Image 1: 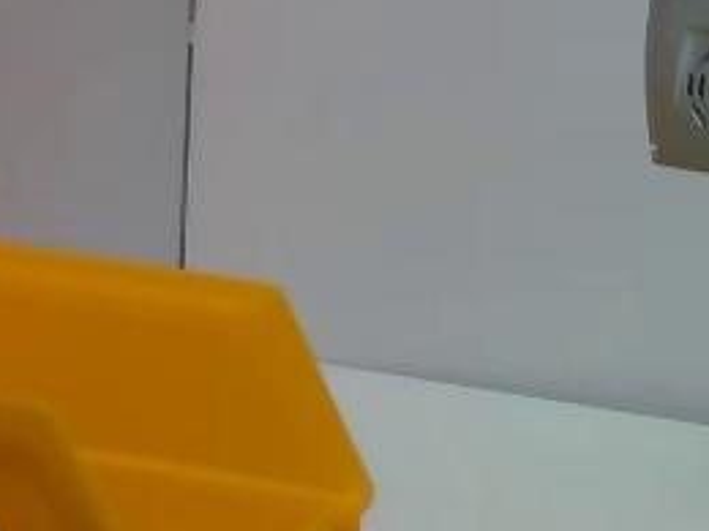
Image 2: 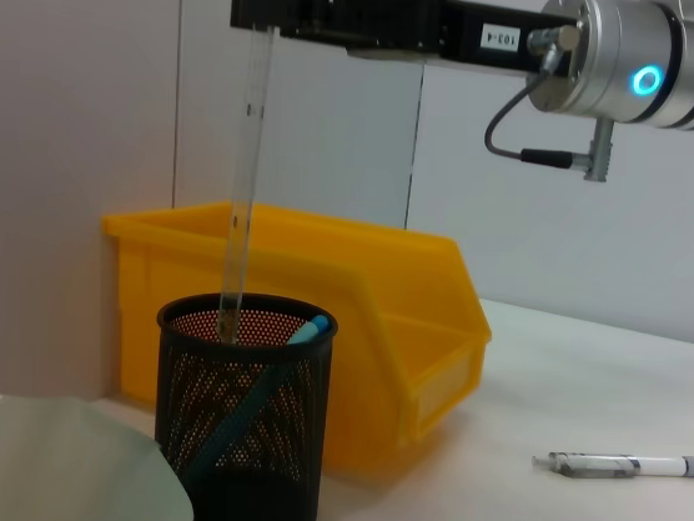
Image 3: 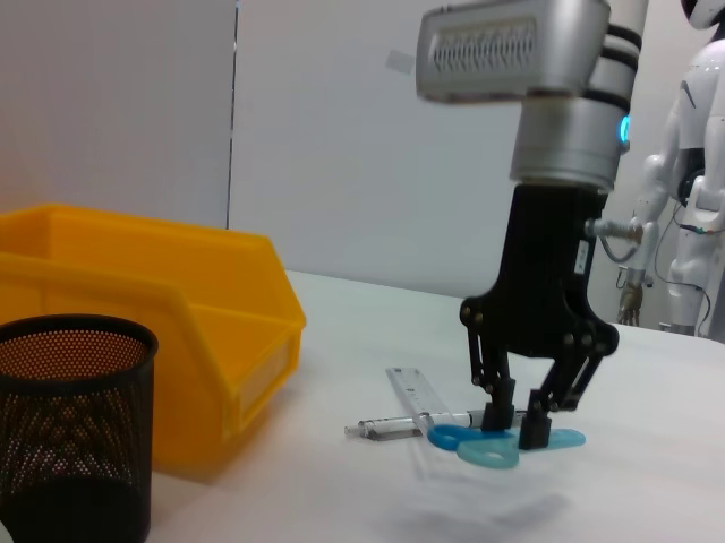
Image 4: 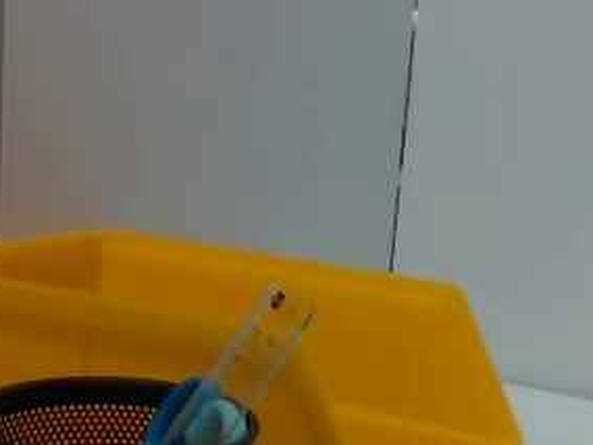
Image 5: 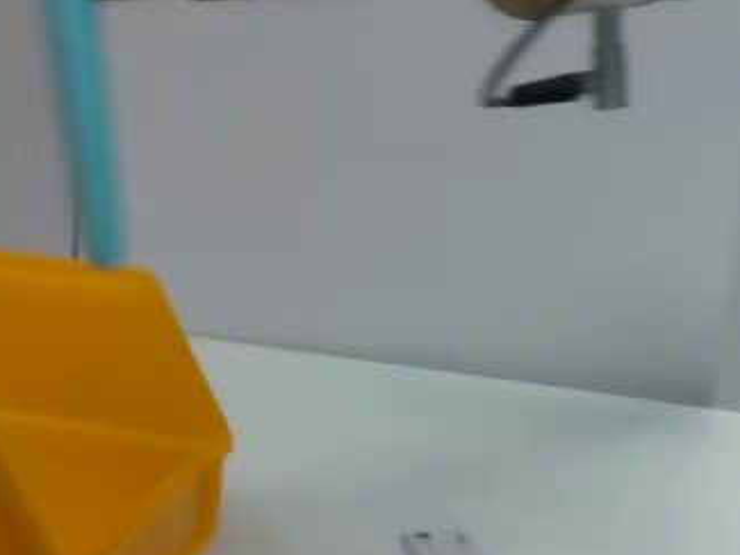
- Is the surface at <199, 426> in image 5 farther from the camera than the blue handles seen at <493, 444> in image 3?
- yes
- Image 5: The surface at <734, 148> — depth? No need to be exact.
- 31 in
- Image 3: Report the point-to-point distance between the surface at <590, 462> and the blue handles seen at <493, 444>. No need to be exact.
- 5 in
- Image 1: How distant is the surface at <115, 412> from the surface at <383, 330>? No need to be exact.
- 14 in
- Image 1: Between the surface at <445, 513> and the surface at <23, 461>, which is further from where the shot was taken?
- the surface at <445, 513>
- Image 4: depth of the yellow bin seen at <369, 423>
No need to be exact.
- 21 in
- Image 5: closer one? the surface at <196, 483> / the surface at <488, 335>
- the surface at <196, 483>
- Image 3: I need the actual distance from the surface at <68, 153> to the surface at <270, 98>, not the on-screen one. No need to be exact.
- 12 in
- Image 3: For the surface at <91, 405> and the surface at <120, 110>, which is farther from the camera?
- the surface at <120, 110>
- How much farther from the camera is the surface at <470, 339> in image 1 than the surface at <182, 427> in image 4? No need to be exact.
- 19 in
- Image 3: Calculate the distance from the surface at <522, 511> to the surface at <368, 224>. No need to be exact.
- 19 in
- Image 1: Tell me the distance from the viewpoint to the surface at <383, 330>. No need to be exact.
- 34 in
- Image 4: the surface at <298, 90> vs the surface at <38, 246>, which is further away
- the surface at <298, 90>
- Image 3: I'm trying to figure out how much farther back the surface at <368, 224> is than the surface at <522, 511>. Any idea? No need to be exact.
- 17 in
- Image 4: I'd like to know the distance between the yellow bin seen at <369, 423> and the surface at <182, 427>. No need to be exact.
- 7 in
